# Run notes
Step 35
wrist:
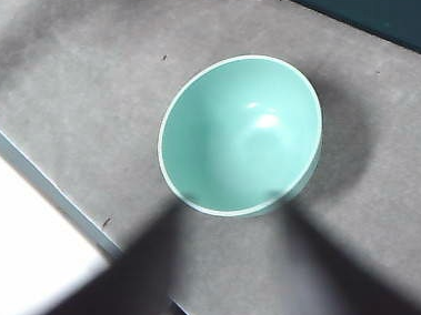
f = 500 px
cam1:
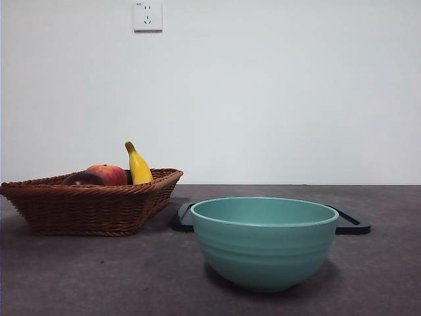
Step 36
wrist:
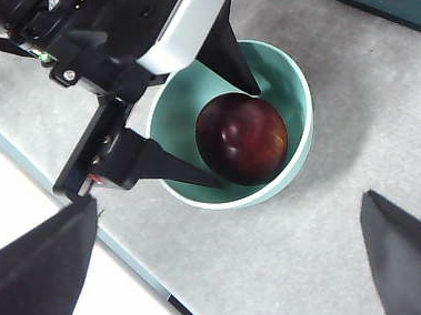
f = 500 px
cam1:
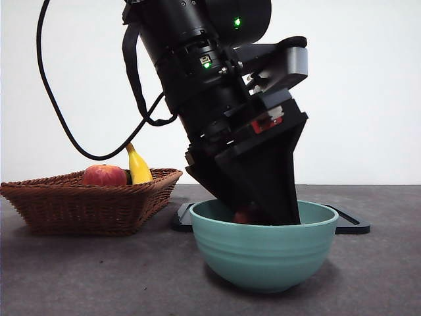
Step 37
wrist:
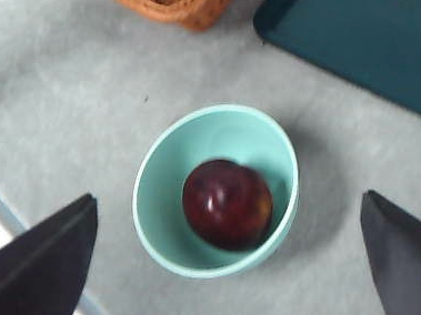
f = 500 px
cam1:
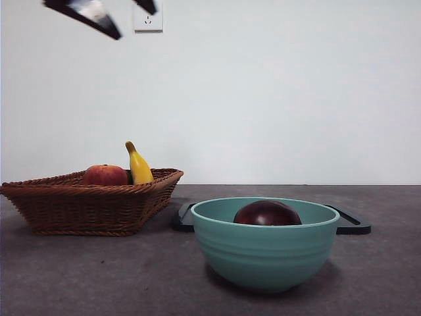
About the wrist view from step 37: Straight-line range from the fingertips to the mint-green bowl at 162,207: 9.9 inches.
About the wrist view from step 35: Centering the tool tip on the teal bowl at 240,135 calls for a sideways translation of 0.3 inches to the right.
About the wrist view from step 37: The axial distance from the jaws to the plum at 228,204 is 6.6 inches.
